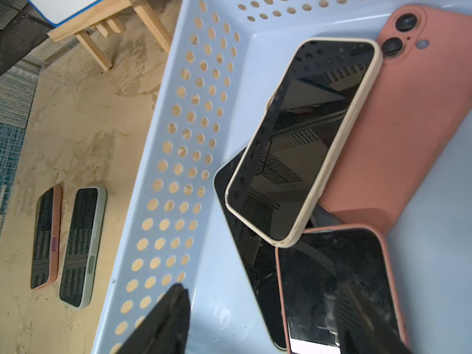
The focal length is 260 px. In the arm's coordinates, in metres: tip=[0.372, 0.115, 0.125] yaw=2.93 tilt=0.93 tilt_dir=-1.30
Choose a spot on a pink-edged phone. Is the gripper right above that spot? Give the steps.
Pink-edged phone: at (443, 49)
Where the gripper would land: (338, 278)
Offset right in the picture ≈ 0.083 m
Offset up in the picture ≈ 0.134 m
Picture right, in the arm's axes = (cos(yaw), sin(yaw)) = (cos(2.93), sin(2.93)) = (-0.978, 0.210)
Picture up, in the arm's axes = (-sin(yaw), cos(yaw)) = (-0.210, -0.978)
Move = offset right · picture right + offset up · picture up = 0.083 · (-0.978, 0.210) + 0.134 · (-0.210, -0.978) = (-0.109, -0.114) m
Target = tip + move = (0.372, 0.115) + (-0.109, -0.114) = (0.263, 0.001) m
Length of the move = √((-0.109)² + (-0.114)²) = 0.158 m
Lined up (within 0.02 m)? 0.158 ≥ 0.02, so no
